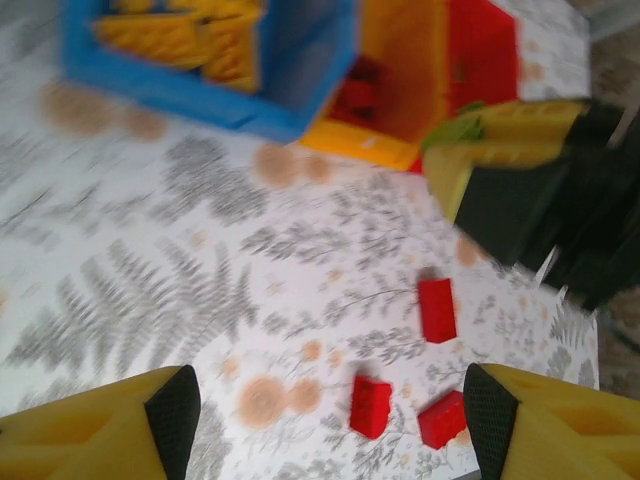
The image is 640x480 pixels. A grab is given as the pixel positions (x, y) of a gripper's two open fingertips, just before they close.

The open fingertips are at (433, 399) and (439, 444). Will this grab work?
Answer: Yes

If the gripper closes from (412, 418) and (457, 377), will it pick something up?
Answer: No

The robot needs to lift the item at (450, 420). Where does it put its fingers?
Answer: [[418, 436], [463, 397]]

